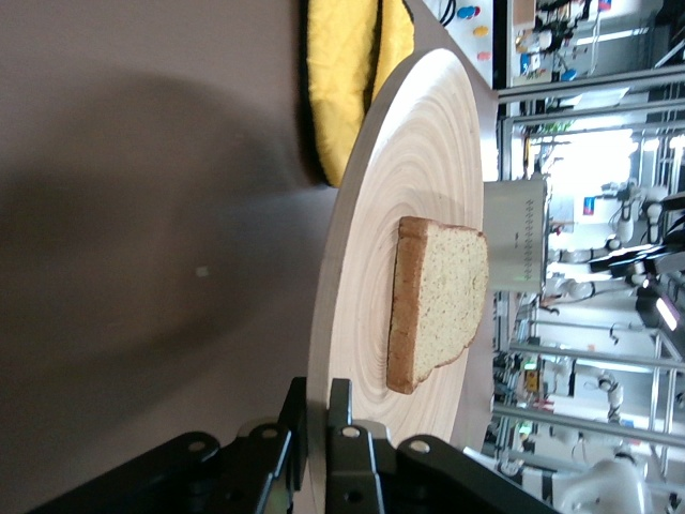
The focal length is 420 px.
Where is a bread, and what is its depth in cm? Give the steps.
Pixel: (441, 262)
Opposite edges: (433, 369), (445, 225)
Apparent span = √((445 - 433)² + (369 - 225)²) = 144 px
True span ≈ 9.6 cm
Distance from the camera = focal length · true span / apparent span = 420 · 9.6 / 144 = 28.0 cm
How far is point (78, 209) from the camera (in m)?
0.179
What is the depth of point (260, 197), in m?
0.292
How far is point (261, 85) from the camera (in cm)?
28.8
